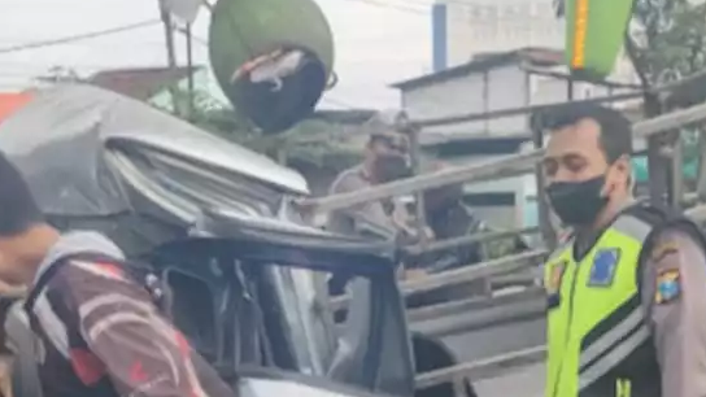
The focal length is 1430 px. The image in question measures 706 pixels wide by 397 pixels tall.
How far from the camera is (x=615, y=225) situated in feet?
11.6

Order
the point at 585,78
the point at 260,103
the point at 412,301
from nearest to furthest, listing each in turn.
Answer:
the point at 585,78
the point at 412,301
the point at 260,103

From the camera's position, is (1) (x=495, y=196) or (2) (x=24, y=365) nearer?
(2) (x=24, y=365)

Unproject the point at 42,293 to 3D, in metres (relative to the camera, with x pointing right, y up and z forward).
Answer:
(-0.59, -0.18, 2.69)

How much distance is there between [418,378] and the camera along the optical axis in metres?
4.76

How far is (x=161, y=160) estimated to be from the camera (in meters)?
4.75

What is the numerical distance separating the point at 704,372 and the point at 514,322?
8.95 feet

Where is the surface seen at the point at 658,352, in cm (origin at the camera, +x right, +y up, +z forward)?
(72, -36, 338)

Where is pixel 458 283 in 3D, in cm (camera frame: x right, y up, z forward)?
(45, -37, 615)

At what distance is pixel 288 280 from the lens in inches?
173

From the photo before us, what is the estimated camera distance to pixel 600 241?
3.54 metres

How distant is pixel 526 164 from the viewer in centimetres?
514

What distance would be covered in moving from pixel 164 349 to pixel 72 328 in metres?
0.18

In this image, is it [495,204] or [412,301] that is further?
[495,204]

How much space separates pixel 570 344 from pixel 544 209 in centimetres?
227

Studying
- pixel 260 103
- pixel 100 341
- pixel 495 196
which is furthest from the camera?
pixel 495 196

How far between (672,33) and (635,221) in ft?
32.6

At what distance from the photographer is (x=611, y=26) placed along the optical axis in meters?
5.15

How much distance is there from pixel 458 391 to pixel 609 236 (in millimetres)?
1531

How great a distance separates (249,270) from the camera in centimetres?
420

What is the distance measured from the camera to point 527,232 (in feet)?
22.2

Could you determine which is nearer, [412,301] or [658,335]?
[658,335]

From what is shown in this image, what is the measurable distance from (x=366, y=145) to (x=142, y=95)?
7633mm
